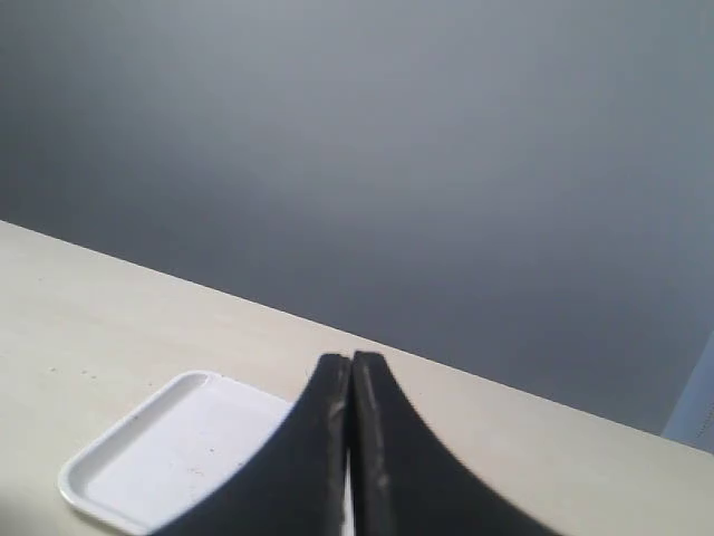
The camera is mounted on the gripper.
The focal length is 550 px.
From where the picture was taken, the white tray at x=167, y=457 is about 42.2cm away.
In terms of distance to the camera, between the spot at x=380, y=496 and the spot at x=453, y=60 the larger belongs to the spot at x=453, y=60.
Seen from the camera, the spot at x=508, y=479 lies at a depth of 50.4cm.
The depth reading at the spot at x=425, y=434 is 8.4cm.
